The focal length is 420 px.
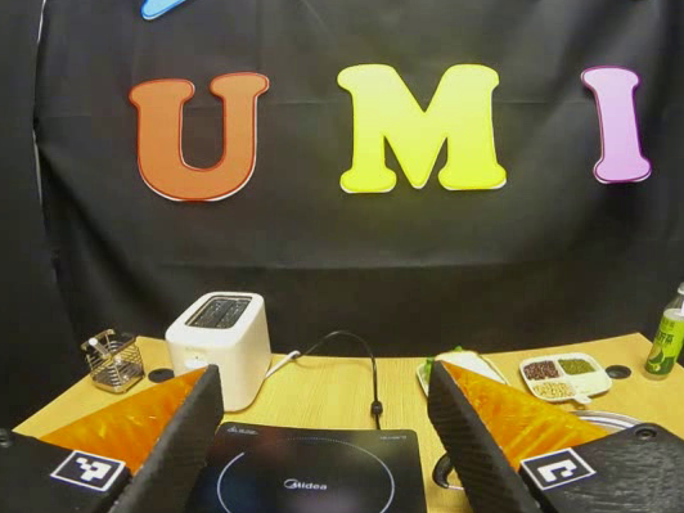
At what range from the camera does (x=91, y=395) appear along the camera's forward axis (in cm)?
57.0

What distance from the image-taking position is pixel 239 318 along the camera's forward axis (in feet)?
2.027

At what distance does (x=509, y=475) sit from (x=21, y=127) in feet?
3.248

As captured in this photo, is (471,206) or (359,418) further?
(471,206)

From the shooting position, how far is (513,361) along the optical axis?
70.0 centimetres

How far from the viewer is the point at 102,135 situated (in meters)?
0.741

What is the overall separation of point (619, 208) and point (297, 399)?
0.781 meters

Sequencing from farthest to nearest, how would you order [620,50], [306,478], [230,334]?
[620,50] > [230,334] > [306,478]

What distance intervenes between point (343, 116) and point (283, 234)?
0.941ft

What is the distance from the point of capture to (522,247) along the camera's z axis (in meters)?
0.786

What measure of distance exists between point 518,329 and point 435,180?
0.415 m

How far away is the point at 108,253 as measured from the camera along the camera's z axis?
81.2cm

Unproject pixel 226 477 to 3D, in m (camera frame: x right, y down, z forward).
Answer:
(-0.128, 0.296, 0.398)

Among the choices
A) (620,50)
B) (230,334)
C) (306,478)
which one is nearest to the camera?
(306,478)

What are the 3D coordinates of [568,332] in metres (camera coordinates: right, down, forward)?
(0.513, 0.215, 0.826)

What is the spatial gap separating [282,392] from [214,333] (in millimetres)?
187

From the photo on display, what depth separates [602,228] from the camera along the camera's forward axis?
2.508 feet

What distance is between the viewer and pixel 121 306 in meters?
0.850

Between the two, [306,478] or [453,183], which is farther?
[453,183]

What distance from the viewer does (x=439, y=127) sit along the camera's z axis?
2.422ft

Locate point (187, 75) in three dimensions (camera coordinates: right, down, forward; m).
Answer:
(-0.321, -0.411, 0.720)

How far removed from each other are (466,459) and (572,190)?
81.0cm

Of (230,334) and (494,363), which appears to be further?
(494,363)
